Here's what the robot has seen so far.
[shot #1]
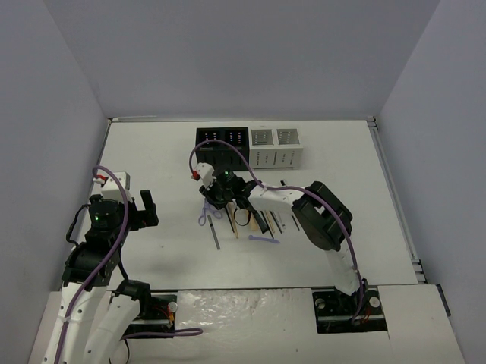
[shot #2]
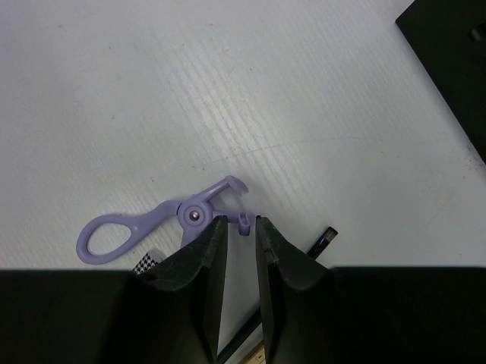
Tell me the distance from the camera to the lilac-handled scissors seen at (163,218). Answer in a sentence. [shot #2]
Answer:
It's 6.6 inches away.
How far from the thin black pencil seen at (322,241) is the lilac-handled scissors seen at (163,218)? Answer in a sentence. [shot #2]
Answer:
They're about 3.5 inches apart.
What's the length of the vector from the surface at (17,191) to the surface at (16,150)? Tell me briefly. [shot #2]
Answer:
~0.9 inches
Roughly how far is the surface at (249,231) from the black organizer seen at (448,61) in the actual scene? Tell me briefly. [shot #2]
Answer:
Close to 5.4 inches.
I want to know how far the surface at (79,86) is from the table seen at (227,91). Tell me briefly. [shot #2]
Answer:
Looks like 3.3 inches.
